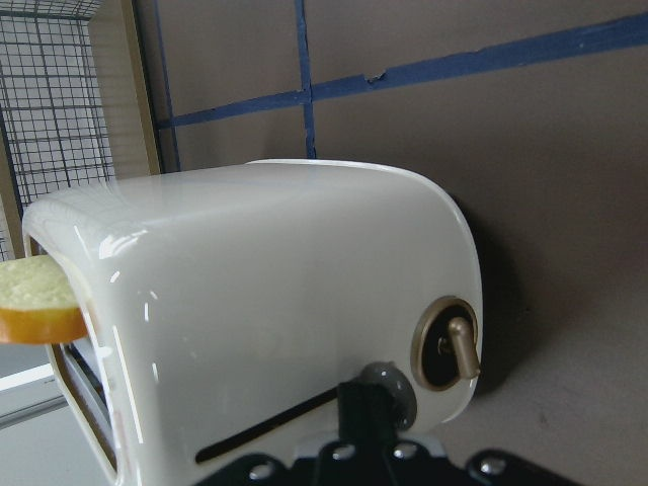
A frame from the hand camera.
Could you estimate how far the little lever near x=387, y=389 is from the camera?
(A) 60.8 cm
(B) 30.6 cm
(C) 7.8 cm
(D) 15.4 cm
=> D
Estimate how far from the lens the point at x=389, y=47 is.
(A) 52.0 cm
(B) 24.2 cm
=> B
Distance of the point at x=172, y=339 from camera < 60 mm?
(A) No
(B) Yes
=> A
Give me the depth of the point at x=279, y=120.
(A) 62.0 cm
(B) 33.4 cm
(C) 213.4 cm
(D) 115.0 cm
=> B
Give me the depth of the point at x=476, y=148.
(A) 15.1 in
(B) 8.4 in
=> B
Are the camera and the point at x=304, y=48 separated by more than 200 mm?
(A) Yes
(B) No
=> A
